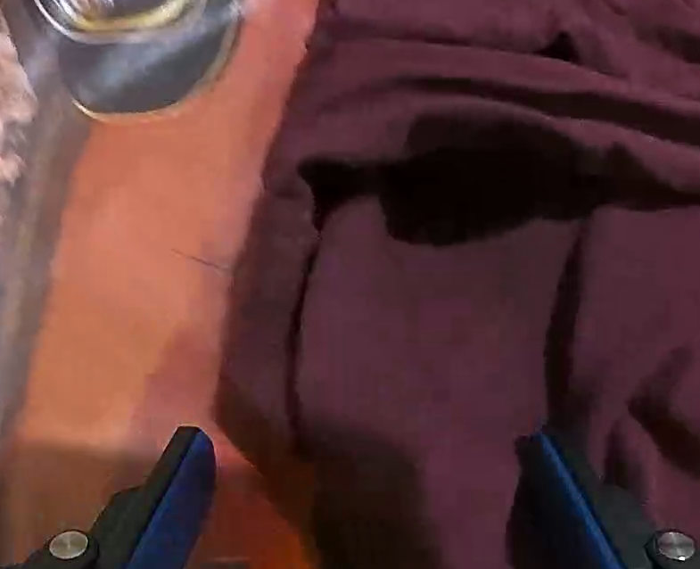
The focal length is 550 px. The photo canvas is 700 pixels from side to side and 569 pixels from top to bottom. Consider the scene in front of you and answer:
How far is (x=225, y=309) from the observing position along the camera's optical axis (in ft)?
0.513

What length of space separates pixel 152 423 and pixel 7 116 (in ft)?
0.435

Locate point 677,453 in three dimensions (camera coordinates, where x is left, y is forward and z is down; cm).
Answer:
(-6.8, 9.6, 3.5)

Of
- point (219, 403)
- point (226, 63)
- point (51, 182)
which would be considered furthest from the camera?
point (226, 63)

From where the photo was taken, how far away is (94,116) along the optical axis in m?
0.181

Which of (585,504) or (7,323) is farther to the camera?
(7,323)

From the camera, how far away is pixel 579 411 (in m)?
0.104

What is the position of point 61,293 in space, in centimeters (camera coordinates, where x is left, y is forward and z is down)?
(8.7, 14.9, 0.2)

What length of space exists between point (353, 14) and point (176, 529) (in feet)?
0.421

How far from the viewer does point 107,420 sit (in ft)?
0.445

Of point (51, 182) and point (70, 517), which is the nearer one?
point (70, 517)

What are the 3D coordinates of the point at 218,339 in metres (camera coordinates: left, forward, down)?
(0.038, 0.153, 0.015)

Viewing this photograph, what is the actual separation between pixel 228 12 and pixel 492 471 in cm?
19.1

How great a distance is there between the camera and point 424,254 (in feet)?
0.406

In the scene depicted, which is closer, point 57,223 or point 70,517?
point 70,517

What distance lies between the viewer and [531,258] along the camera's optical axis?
12.0 centimetres

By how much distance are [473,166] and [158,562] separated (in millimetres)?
108

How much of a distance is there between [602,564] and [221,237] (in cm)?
13.7

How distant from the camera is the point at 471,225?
0.409 ft

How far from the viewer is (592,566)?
71 millimetres

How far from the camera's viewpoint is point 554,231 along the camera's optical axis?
12.1 cm

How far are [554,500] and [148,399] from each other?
106 millimetres

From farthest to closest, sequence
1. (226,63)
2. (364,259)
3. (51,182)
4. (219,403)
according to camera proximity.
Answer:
(226,63) > (51,182) > (219,403) > (364,259)
